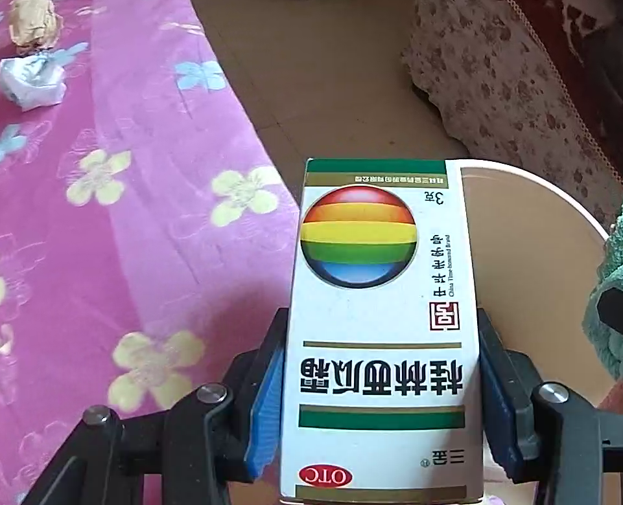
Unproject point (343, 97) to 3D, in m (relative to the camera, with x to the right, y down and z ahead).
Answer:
(0.069, -0.360, 0.876)

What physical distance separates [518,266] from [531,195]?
9.4 centimetres

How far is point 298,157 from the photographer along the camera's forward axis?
2.568 ft

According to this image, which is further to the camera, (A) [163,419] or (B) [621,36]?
(B) [621,36]

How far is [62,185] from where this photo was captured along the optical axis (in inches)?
7.23

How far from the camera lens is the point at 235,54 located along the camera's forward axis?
0.941 metres

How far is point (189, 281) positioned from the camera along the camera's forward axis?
0.541ft

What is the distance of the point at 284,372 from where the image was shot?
0.098 metres

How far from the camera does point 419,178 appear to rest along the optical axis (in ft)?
0.374

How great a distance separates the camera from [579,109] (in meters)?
0.435

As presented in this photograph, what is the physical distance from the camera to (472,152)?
0.777m

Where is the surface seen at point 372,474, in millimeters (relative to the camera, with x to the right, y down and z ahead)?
(12, 53, 84)

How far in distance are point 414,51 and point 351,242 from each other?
0.867 meters

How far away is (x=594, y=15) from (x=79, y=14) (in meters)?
0.625

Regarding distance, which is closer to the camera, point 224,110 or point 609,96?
point 224,110

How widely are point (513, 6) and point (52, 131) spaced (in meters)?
0.602

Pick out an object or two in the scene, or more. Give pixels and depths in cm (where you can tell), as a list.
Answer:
- floor (326, 51): 96.7 cm
- silvery wrapper (29, 81)
- pink flowered bed (54, 225): 17.2 cm
- tan crumpled wad (30, 18)

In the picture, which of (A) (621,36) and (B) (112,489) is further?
(A) (621,36)
